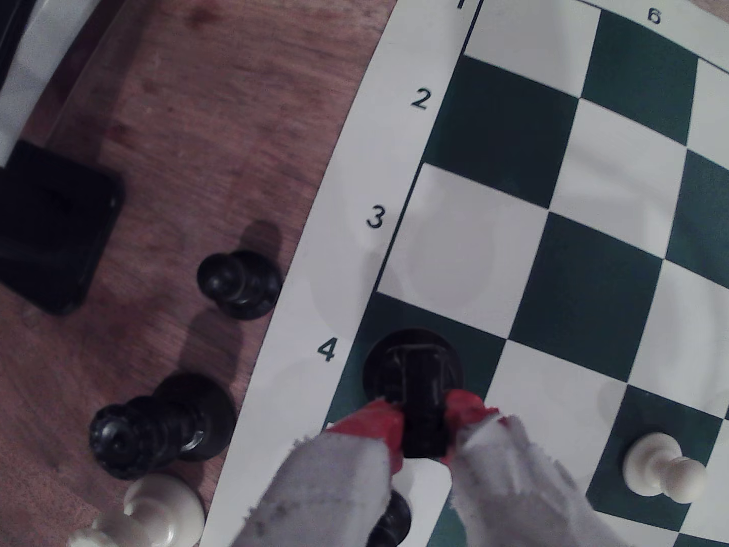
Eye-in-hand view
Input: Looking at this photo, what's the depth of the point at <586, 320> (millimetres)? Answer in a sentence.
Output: The depth of the point at <586, 320> is 159 mm.
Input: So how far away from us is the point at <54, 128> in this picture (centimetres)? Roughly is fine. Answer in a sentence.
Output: Along the camera's viewing axis, the point at <54, 128> is 18 cm out.
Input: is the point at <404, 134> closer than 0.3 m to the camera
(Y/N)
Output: Y.
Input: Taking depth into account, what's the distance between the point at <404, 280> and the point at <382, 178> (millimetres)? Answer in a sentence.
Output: distance from the point at <404, 280> to the point at <382, 178> is roughly 28 mm
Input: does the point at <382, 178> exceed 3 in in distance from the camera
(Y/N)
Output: Y.
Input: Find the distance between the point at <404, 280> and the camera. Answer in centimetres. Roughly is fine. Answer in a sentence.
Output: The camera is separated from the point at <404, 280> by 16 cm.
